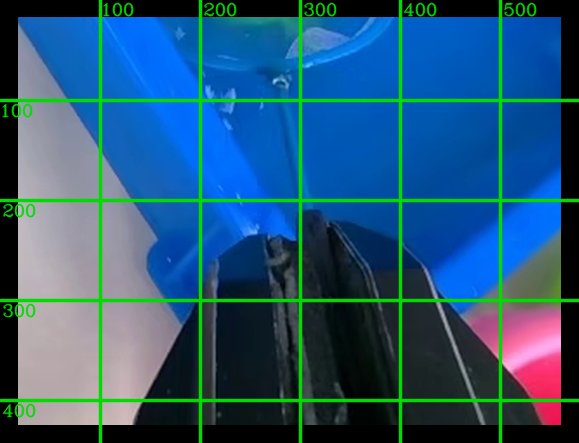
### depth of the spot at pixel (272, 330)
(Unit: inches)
2.7in

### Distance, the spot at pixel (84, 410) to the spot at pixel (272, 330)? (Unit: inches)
4.9in

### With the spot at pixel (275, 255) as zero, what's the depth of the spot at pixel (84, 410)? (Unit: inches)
3.6in

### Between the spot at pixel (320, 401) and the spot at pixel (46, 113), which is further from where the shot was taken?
the spot at pixel (46, 113)

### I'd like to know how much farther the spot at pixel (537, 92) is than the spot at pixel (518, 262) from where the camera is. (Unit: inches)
3.5in

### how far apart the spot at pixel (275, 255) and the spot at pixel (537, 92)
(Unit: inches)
7.2in

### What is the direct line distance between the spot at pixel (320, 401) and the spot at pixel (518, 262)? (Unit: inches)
3.8in

